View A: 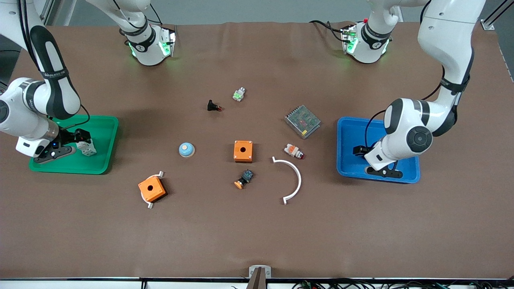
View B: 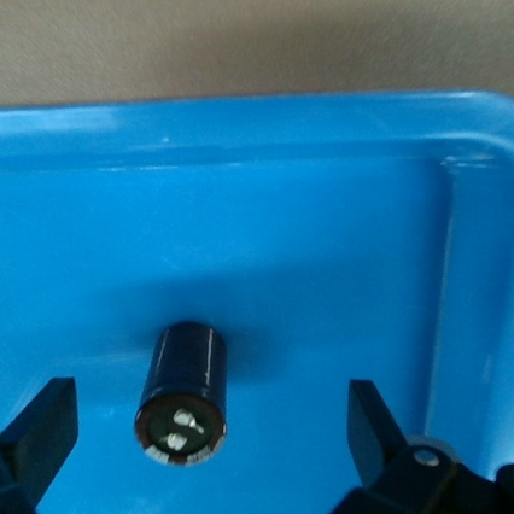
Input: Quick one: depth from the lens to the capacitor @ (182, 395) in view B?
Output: 14.8 centimeters
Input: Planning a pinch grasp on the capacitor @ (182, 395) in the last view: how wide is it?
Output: 2.7 centimeters
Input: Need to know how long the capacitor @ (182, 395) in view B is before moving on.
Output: 5.2 centimeters
